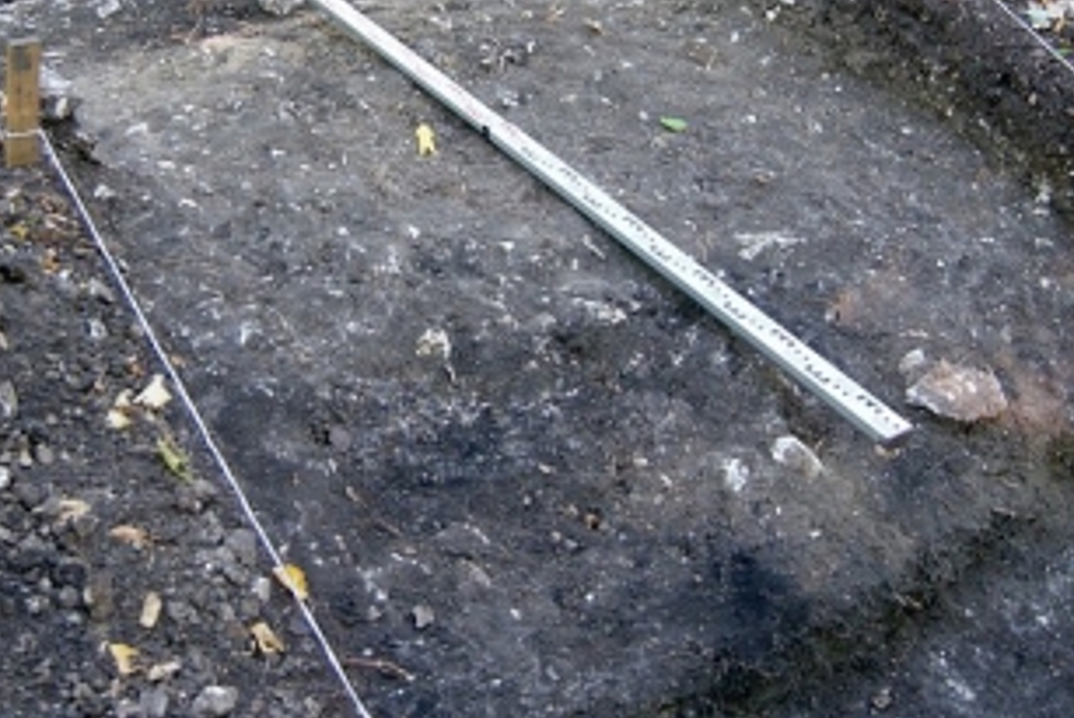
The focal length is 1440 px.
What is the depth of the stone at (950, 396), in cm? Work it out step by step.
Edges: (908, 383), (1007, 408)
Physical size ≈ 29.6 cm
Size in pixels = sqrt((1007 - 908)^2 + (408 - 383)^2) = 102 px
Depth = focal length * physical size / size in pixels = 1440 * 29.6 / 102 = 417.9 cm
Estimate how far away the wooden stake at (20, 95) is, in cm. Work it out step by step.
Edges: (22, 39), (22, 168)
Physical size ≈ 38.5 cm
Size in pixels = 168 - 39 = 129 px
Depth = focal length * physical size / size in pixels = 1440 * 38.5 / 129 = 429.8 cm
